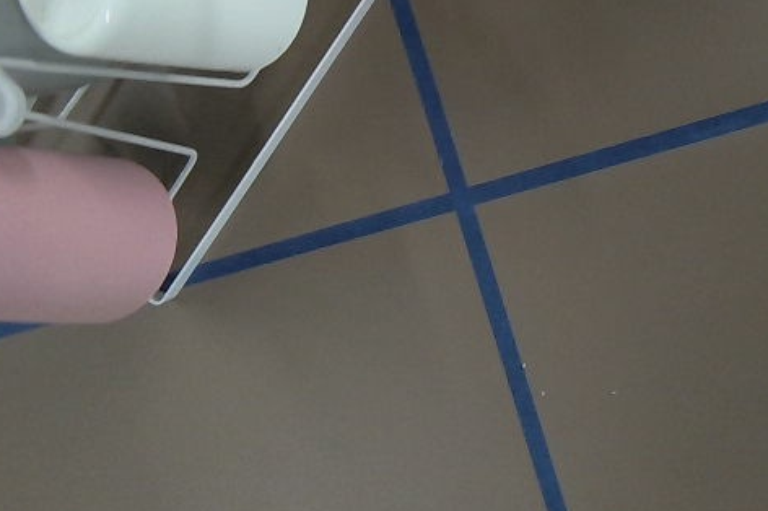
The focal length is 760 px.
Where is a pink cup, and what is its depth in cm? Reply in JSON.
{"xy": [39, 236], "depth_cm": 28.2}
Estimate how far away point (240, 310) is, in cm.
40.7
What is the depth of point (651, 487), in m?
0.377
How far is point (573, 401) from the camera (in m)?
0.381
